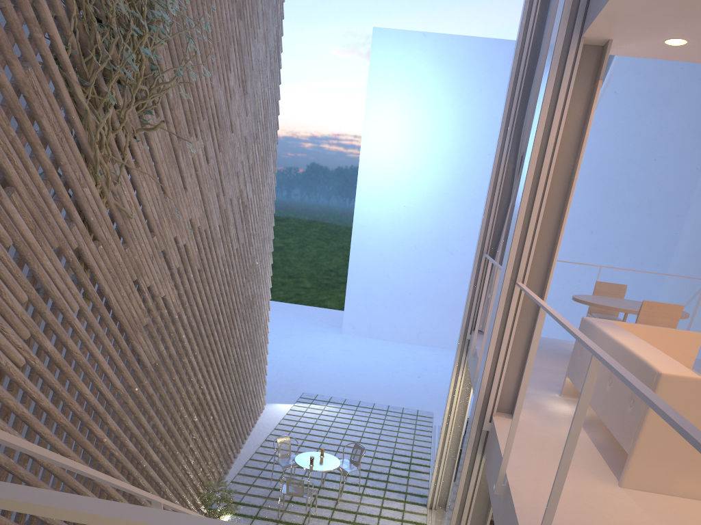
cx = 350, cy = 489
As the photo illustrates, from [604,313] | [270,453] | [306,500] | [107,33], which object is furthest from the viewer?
[270,453]

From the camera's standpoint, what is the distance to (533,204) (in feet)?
6.03

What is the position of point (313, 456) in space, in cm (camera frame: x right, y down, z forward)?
(-27, -23, 411)

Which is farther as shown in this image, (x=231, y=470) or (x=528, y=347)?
(x=231, y=470)

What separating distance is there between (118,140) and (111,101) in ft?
0.82

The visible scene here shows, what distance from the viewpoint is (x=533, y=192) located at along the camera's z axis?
6.01 feet

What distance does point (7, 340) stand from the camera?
1.53m

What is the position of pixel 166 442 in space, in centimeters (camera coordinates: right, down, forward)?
(-98, -25, 300)

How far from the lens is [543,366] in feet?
10.0

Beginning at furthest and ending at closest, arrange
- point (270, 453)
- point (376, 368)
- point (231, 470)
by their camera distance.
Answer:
point (376, 368), point (270, 453), point (231, 470)

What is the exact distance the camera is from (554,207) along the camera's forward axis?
6.18ft

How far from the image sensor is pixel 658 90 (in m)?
8.00

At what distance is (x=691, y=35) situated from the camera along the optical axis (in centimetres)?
152

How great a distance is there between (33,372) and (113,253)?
0.62 m

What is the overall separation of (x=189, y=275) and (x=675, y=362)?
2.41m

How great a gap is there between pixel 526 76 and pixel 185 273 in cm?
225

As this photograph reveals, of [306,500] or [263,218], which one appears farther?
[263,218]

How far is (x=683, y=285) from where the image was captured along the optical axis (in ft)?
16.0

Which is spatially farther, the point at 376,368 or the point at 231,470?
the point at 376,368

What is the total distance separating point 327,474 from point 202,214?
2267 millimetres

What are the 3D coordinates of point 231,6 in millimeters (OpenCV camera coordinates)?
(-671, -2729, 3183)

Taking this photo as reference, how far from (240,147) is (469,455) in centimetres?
290

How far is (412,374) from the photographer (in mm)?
8160
